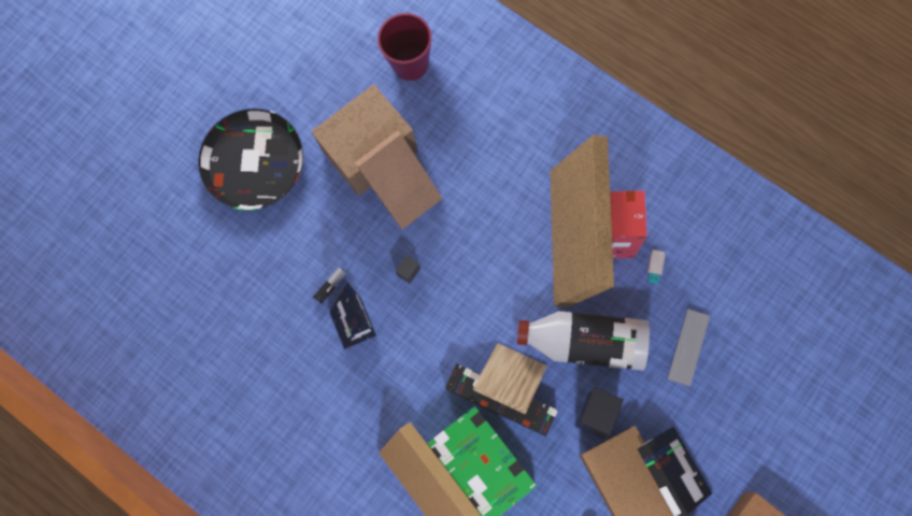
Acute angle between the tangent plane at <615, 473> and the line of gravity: 90°
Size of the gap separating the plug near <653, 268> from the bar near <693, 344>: 4.7 centimetres
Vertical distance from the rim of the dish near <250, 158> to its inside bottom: 1.7 centimetres
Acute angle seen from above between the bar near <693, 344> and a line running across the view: 71°
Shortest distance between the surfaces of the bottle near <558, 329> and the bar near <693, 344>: 3.4 centimetres
